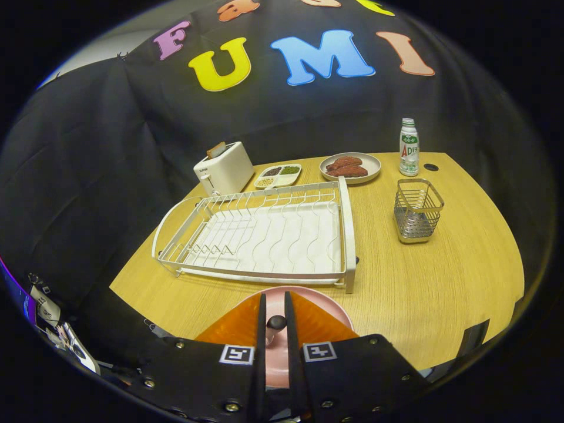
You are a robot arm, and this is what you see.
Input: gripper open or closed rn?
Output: Looks closed, or nearly so.
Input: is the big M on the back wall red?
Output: No, it's blue.
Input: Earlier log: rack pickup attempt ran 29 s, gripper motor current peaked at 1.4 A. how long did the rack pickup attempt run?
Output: The rack pickup attempt ran 29 s.
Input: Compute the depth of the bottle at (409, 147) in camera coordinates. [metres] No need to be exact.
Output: 0.41 m, roughly.
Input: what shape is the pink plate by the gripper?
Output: Round.
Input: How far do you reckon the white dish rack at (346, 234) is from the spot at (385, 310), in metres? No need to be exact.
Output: 0.14 m or so.
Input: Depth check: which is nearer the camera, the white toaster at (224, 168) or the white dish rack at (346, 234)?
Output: The white dish rack is the nearer one.
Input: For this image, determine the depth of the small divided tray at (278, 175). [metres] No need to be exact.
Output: That's 0.65 m.
